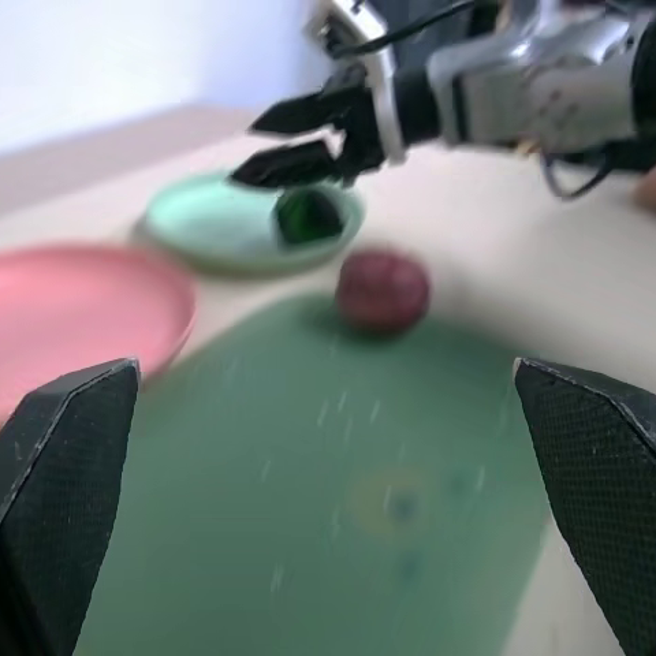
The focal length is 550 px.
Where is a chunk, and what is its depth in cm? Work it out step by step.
Position in the image: (305, 217)
Opposite edges: (276, 222), (335, 208)
Apparent size = sqrt((335 - 276)^2 + (222 - 208)^2) = 61 px
Actual size: about 4.9 cm
Depth = focal length * actual size / apparent size = 550 * 4.9 / 61 = 44.2 cm
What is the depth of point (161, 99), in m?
0.856
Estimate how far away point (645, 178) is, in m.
0.556
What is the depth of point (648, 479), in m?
0.065
